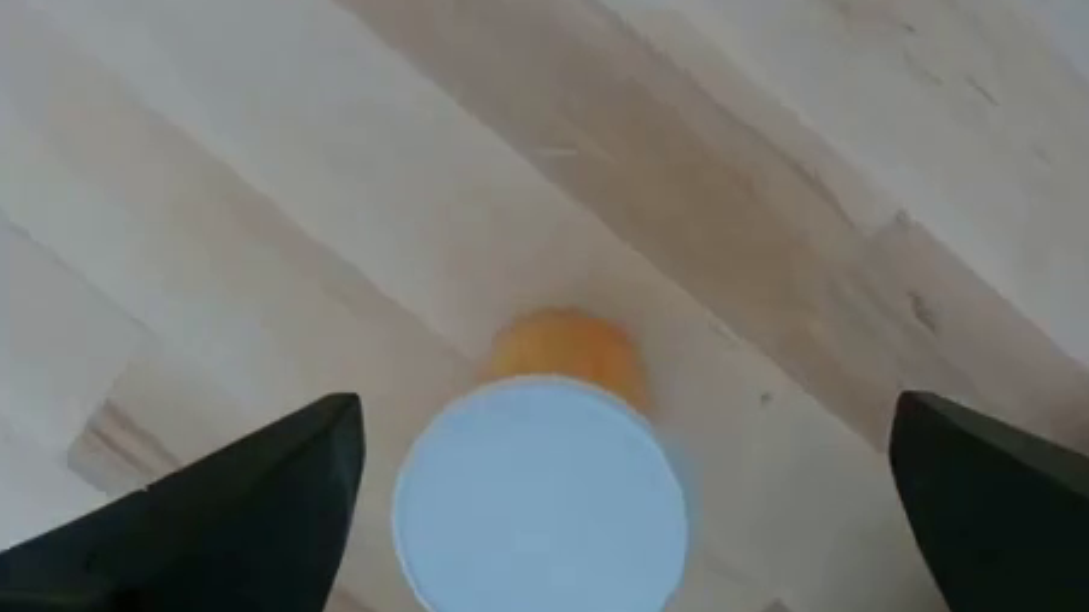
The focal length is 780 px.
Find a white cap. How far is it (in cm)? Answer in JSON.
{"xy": [543, 512], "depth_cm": 11.4}
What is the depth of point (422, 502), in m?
0.117
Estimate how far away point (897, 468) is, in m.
0.105
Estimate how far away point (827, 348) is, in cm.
17.2
